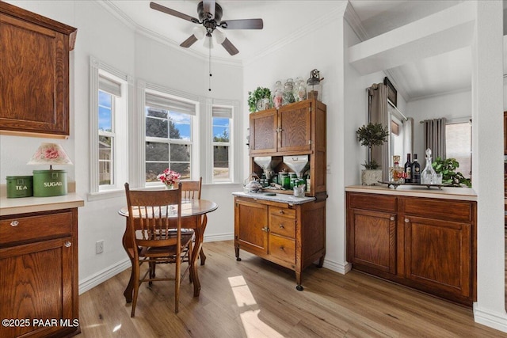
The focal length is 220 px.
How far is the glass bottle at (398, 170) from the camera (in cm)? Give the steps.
Edge pixels: (397, 155), (397, 183)
True span ≈ 32.8 cm
Span in the image = 183 - 155 = 28 px
Distance = focal length · true span / span in the image = 220 · 32.8 / 28 = 257.7 cm
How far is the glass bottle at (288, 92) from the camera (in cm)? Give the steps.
Edge pixels: (288, 78), (289, 103)
True span ≈ 32.4 cm
Span in the image = √((289 - 288)² + (103 - 78)²) = 25 px
Distance = focal length · true span / span in the image = 220 · 32.4 / 25 = 285.1 cm
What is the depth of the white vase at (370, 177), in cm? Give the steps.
Edge pixels: (361, 177), (382, 177)
True span ≈ 26.1 cm
Span in the image = 382 - 361 = 21 px
Distance = focal length · true span / span in the image = 220 · 26.1 / 21 = 273.4 cm
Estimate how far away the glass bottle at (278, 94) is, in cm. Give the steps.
Edge pixels: (277, 80), (278, 108)
True span ≈ 36.9 cm
Span in the image = √((278 - 277)² + (108 - 80)²) = 28 px
Distance = focal length · true span / span in the image = 220 · 36.9 / 28 = 289.9 cm
